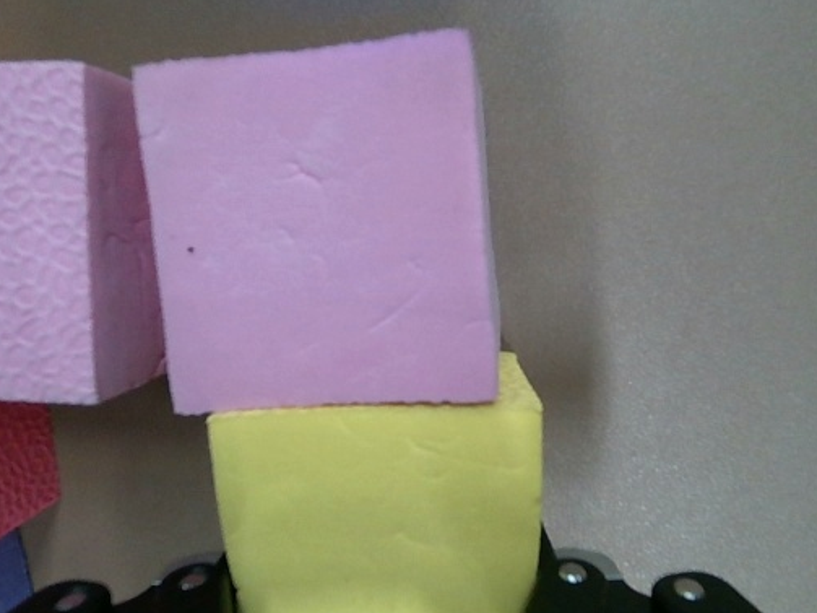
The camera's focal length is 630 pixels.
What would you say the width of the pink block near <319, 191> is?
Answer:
2.3 in
